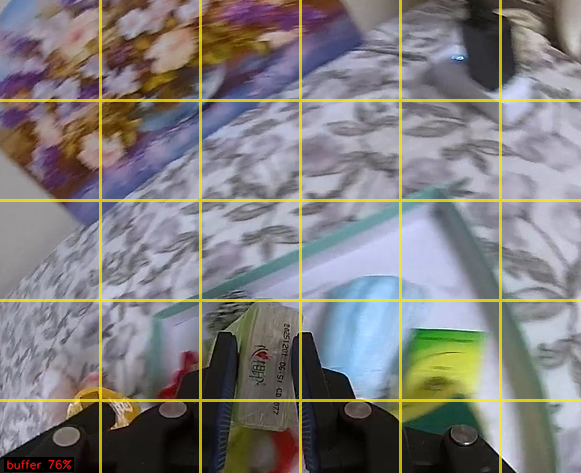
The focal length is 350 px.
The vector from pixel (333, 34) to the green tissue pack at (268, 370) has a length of 47.1cm.
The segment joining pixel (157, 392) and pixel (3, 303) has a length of 76.0cm.
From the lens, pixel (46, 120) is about 44.5cm away.
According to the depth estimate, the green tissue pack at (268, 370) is 13.0cm from the camera.
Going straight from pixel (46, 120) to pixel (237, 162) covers 33.6cm.
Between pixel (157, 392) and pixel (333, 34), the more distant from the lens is pixel (333, 34).
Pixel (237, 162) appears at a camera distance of 44.2cm.
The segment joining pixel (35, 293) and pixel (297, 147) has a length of 62.7cm.
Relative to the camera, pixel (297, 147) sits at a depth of 39.8cm.
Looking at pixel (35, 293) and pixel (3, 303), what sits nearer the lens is pixel (35, 293).
